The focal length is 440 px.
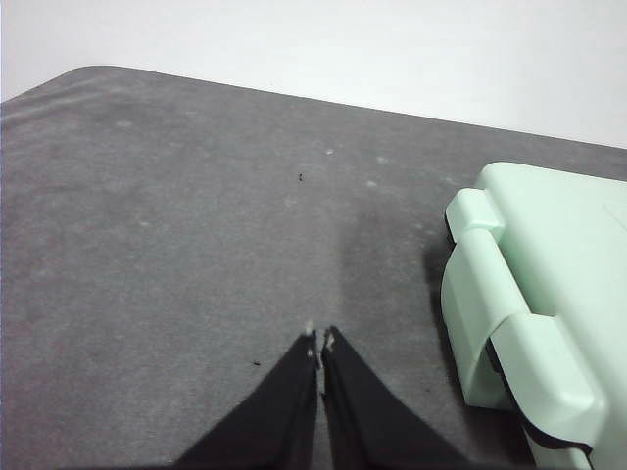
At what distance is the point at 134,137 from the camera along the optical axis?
479 mm

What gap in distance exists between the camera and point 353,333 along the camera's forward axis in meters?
0.287

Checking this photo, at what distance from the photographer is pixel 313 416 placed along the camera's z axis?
111mm

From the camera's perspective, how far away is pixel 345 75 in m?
0.671

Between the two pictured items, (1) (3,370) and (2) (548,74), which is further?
(2) (548,74)

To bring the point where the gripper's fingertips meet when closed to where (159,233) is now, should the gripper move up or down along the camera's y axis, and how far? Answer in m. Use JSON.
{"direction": "up", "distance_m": 0.031}

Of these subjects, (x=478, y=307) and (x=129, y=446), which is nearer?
(x=129, y=446)

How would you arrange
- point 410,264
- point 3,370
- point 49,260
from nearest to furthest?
1. point 3,370
2. point 49,260
3. point 410,264

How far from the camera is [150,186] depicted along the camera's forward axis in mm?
400

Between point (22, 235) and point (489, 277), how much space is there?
315 mm

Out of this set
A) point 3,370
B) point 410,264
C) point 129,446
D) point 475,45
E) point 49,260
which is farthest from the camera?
point 475,45

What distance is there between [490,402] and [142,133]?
43.1cm

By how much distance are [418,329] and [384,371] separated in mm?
48

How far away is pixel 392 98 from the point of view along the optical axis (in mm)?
687

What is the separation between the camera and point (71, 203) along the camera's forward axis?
0.361m

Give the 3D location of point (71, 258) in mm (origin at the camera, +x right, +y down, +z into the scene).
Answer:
(-171, 16, 307)

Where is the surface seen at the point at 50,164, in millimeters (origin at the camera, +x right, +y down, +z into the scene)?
(-246, -65, 407)

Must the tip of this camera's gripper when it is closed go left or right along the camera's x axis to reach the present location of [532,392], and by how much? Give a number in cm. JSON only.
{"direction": "right", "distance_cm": 8.3}

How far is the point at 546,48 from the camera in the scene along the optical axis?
0.635m

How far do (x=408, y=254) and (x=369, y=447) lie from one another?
0.310m

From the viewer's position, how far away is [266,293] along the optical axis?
30.7 cm

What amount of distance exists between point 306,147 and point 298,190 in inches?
4.37

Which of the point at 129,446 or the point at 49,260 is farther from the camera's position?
the point at 49,260

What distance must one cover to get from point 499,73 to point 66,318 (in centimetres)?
64.0

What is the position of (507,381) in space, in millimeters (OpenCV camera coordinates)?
(80, 62, 191)

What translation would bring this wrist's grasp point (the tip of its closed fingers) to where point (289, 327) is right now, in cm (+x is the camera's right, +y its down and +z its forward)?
(-2.1, 2.9, 16.1)

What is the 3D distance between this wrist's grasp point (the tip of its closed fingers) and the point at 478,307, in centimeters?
13.7
